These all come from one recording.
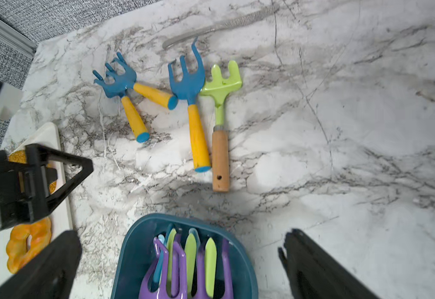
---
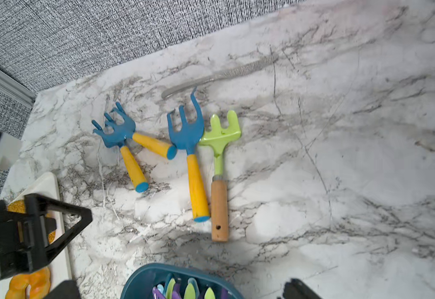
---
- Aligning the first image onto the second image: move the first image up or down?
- down
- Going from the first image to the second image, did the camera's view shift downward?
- no
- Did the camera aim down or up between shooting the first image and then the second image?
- up
